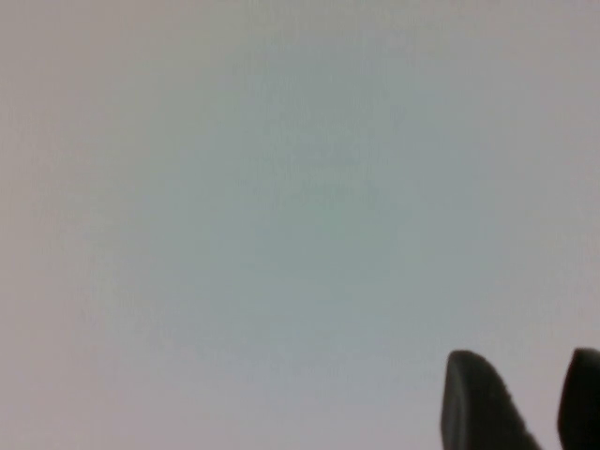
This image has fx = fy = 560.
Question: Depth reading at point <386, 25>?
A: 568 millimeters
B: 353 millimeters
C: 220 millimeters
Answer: B

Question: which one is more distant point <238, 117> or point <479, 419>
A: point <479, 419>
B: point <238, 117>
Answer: B

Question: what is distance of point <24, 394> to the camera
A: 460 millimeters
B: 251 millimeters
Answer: A

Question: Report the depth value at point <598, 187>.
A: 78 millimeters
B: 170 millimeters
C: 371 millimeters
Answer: C

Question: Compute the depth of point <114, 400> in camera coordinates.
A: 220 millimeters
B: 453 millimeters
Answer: B

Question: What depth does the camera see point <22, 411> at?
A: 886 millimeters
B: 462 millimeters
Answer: B

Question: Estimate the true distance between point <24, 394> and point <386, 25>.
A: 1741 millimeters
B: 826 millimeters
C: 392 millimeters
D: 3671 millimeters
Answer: C

